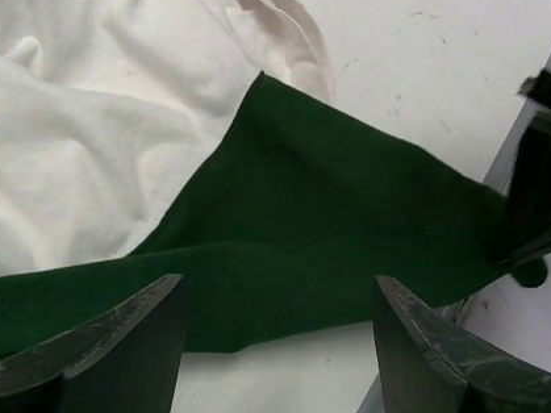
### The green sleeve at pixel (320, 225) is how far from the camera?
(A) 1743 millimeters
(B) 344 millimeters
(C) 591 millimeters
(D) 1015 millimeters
(B) 344 millimeters

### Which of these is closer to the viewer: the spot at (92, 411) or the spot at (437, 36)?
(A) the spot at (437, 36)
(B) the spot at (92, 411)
(B) the spot at (92, 411)

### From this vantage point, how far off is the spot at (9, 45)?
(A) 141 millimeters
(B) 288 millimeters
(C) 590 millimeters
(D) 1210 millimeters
(B) 288 millimeters

